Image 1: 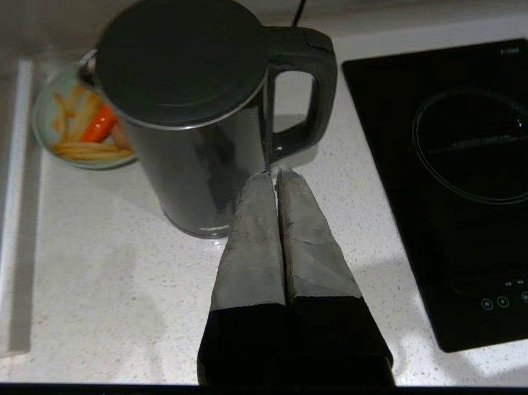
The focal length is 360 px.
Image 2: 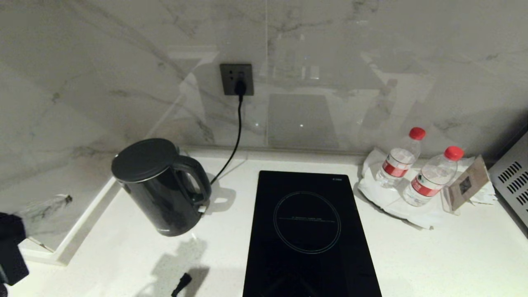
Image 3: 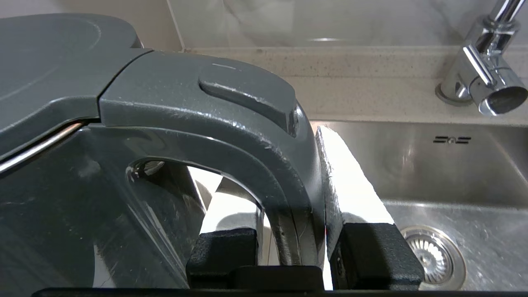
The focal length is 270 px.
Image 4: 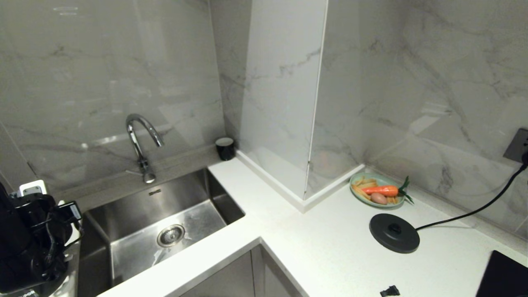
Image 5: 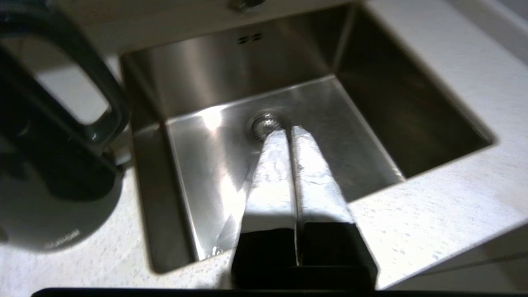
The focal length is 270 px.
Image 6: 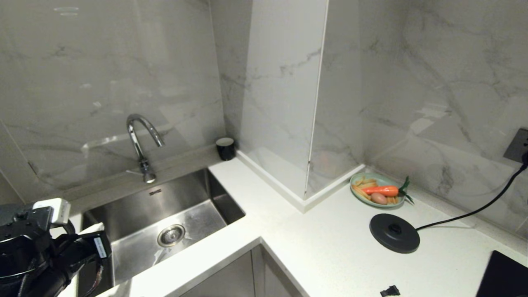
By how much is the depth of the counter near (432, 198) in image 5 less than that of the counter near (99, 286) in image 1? 89 millimetres
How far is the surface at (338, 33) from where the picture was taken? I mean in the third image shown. 365 millimetres
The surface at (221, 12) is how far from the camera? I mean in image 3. 364 millimetres
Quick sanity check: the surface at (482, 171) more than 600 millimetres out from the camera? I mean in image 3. No
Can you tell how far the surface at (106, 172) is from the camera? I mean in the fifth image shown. 295 millimetres
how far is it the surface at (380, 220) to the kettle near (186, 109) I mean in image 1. 322 millimetres
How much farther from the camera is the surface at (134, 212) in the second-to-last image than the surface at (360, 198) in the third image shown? 234 millimetres
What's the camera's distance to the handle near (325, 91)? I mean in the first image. 310 millimetres
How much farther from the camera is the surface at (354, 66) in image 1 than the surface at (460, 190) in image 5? 240 millimetres
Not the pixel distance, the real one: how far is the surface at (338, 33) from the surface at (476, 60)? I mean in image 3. 169 millimetres
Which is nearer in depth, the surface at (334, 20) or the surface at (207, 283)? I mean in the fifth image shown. The surface at (207, 283)
